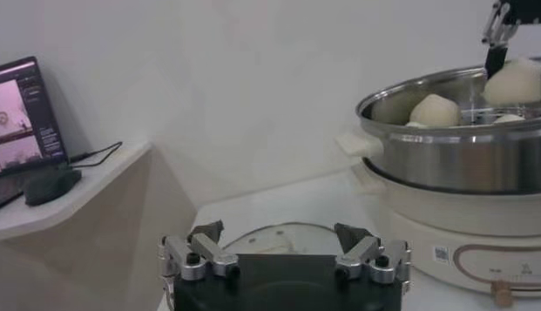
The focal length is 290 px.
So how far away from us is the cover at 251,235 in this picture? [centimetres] About 56.5 centimetres
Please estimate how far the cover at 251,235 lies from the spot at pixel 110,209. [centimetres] About 44.0 centimetres
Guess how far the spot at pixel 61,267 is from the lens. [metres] About 0.823 metres
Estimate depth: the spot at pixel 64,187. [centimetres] About 47.6 centimetres
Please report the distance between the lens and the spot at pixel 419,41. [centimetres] About 62.2 centimetres
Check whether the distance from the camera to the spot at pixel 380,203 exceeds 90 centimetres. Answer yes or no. No
